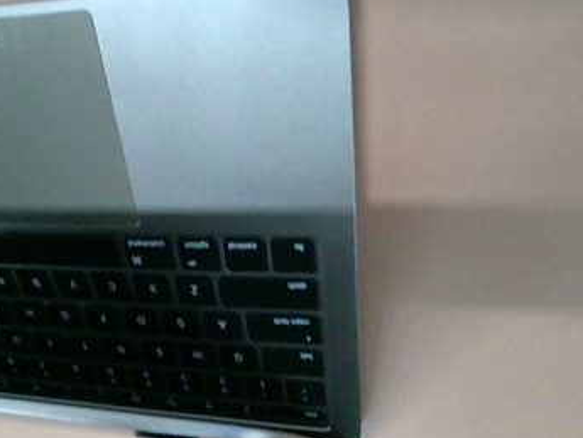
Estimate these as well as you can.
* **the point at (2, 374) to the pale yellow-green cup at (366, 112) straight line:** Can't see any pale yellow-green cup.
* **pixel of the keyboard:** (71, 310)
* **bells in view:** No.
* **closer to camera (the point at (362, 44) vs the point at (396, 257)):** The point at (362, 44).
